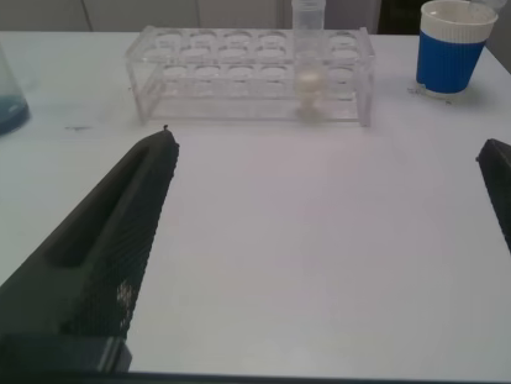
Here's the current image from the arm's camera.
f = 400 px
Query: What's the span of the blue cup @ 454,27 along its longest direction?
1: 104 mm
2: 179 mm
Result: 1
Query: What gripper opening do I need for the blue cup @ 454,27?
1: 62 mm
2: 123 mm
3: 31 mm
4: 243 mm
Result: 1
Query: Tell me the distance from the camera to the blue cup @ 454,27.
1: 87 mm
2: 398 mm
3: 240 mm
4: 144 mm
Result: 2
